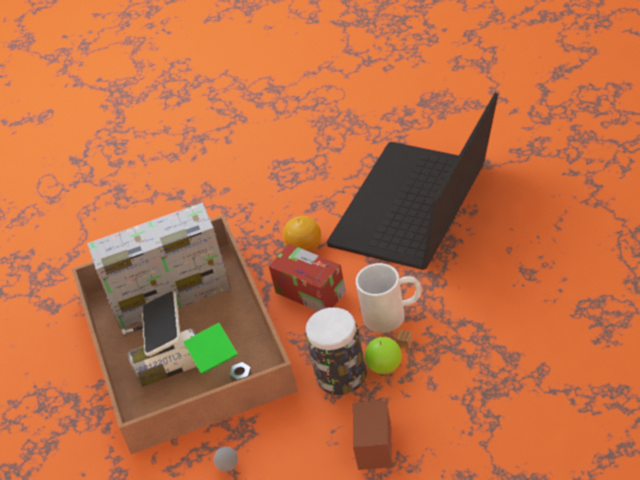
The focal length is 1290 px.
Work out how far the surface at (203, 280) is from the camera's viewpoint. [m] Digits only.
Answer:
2.35
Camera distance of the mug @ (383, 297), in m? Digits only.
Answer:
2.20
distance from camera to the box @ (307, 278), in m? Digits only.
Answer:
2.28
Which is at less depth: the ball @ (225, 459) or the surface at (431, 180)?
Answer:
ball @ (225, 459)
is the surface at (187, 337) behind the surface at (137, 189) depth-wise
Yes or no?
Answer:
No
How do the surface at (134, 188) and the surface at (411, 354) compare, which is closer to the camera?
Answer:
surface at (411, 354)
